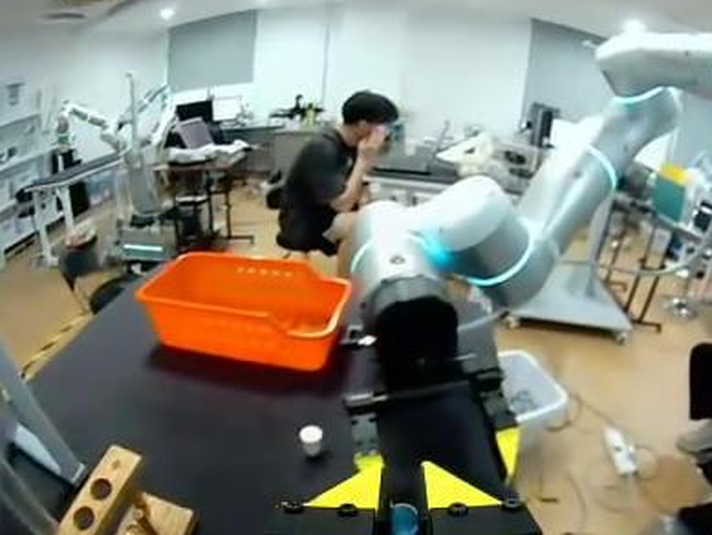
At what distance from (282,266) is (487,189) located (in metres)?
0.326

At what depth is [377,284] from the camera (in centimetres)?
38.1

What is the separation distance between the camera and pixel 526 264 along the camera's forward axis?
0.413m

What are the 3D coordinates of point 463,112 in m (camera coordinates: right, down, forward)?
(1.349, -2.070, 4.696)

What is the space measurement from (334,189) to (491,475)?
1.473m

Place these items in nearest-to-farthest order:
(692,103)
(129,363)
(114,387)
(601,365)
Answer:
(114,387), (129,363), (601,365), (692,103)

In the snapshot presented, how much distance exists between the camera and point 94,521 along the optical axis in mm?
195

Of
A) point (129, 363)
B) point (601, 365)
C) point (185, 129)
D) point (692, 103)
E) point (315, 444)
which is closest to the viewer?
point (315, 444)

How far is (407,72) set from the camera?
15.112 ft

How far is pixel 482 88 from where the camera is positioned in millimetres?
4524

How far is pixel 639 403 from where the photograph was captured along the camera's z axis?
1397 millimetres

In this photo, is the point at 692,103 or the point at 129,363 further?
the point at 692,103

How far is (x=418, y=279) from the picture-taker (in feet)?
0.987

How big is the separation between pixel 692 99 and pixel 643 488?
18.597 ft

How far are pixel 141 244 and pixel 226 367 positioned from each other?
2.427 metres

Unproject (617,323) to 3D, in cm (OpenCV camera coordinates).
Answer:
(149.1, 28.0, 185.0)

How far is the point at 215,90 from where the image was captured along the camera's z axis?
5305mm

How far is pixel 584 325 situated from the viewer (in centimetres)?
201.8

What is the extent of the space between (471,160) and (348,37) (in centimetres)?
355.3

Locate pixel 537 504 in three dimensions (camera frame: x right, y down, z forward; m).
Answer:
(0.588, 0.773, 1.005)

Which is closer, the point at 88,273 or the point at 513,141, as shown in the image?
the point at 88,273

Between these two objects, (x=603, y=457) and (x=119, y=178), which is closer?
(x=603, y=457)

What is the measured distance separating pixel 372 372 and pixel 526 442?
1054mm
